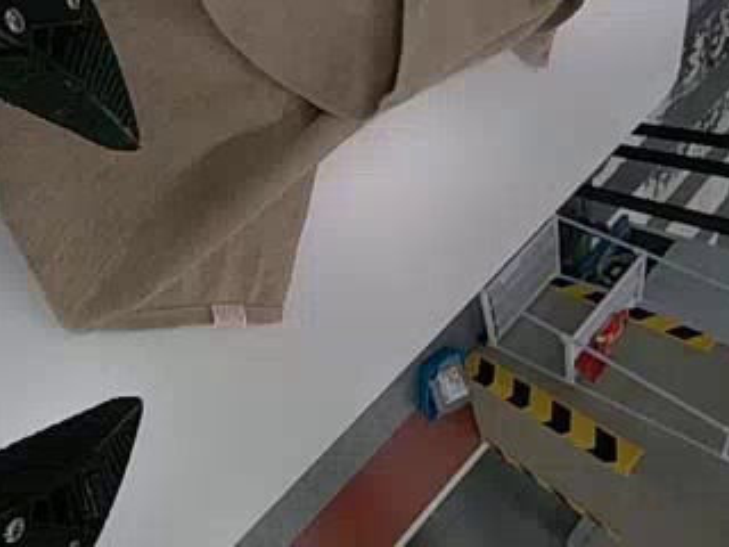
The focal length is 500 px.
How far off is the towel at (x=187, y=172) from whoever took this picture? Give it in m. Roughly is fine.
Around 0.31 m.
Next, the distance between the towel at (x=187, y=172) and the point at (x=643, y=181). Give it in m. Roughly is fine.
Around 3.34 m.
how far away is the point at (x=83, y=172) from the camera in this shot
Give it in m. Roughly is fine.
Around 0.27 m.
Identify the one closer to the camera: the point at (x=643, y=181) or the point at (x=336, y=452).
The point at (x=336, y=452).
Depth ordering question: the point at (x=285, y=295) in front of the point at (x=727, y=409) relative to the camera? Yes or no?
Yes.
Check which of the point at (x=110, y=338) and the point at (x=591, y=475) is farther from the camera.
The point at (x=591, y=475).
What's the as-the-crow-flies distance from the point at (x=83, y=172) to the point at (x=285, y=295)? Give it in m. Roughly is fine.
Around 0.18 m.
